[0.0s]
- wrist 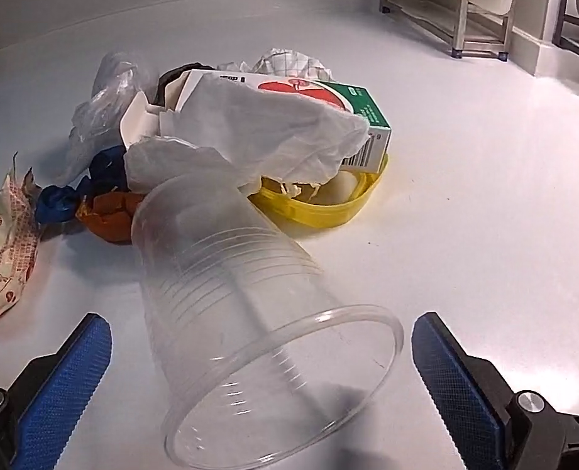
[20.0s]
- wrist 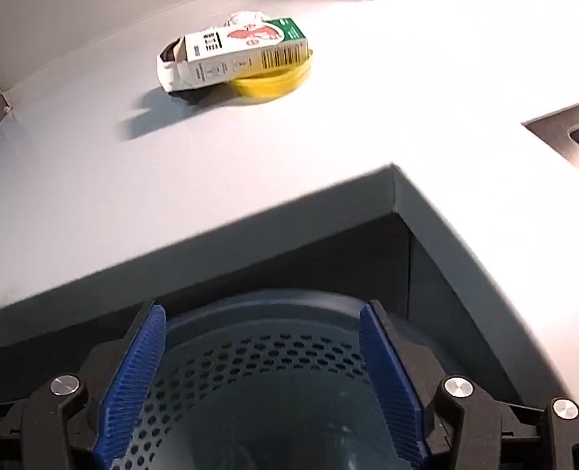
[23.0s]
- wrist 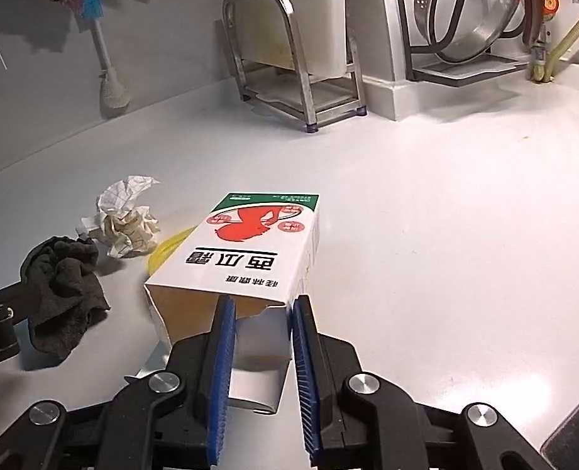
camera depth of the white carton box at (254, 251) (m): 0.147
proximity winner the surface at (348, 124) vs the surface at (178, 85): surface at (348, 124)
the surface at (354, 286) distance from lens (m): 0.226
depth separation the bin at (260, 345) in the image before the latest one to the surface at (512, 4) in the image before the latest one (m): 0.110
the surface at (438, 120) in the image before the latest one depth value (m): 0.230
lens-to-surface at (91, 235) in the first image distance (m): 0.190
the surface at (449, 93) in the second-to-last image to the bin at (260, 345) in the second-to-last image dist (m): 0.232
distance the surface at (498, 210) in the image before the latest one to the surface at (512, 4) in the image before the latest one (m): 0.420
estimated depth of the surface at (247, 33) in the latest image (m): 0.484
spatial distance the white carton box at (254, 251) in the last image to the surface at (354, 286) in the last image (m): 0.098
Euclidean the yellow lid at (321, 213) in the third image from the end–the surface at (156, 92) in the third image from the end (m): 0.121
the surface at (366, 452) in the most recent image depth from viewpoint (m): 0.067
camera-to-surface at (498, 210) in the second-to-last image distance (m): 0.168
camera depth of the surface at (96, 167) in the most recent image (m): 0.484
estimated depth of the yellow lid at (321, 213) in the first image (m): 0.181
